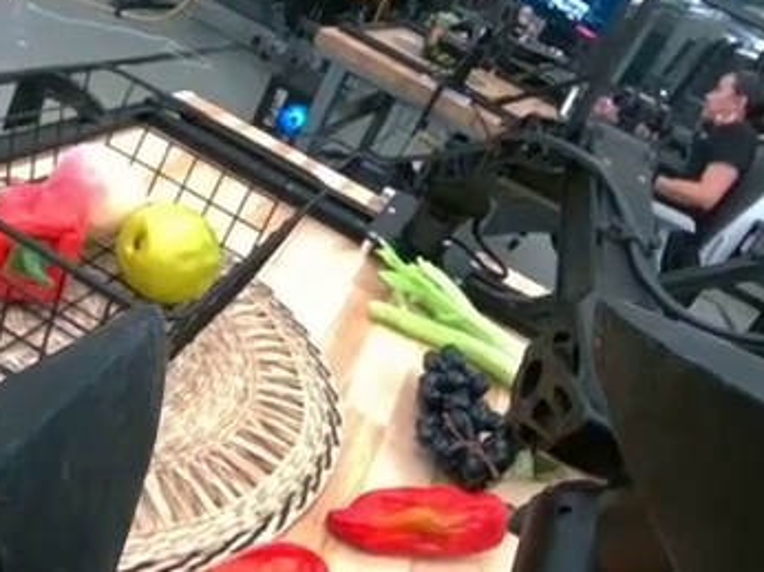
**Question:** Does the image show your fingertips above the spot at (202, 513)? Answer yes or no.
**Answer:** Yes.

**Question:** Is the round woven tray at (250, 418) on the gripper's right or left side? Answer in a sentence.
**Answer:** To bring the tool in line with the round woven tray at (250, 418), nudge it left.

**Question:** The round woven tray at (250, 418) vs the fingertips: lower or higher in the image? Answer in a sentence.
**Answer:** The round woven tray at (250, 418) is lower in the image.

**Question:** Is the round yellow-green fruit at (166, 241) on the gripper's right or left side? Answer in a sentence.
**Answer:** To bring the tool in line with the round yellow-green fruit at (166, 241), nudge it left.

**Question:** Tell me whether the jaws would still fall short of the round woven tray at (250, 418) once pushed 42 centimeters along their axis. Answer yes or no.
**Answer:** no

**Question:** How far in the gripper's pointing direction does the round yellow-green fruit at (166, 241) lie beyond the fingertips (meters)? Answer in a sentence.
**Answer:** Only counting the approach direction, the round yellow-green fruit at (166, 241) is forward of the fingertip plane by 0.377 meters.

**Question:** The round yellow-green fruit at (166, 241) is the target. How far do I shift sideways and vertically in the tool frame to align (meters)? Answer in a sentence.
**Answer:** In the gripper's own frame, pointing the fingers straight at the round yellow-green fruit at (166, 241) calls for a shift of 0.117 meters left and 0.139 meters down.

